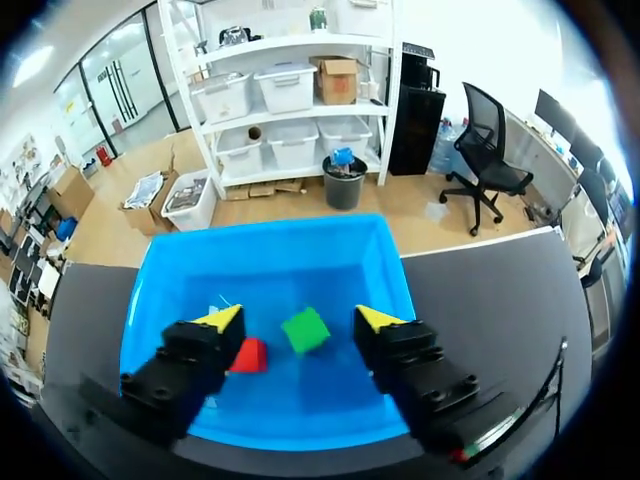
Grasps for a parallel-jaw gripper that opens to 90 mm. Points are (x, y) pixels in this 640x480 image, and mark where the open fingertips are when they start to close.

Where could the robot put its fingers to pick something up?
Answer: [[280, 347], [332, 321]]

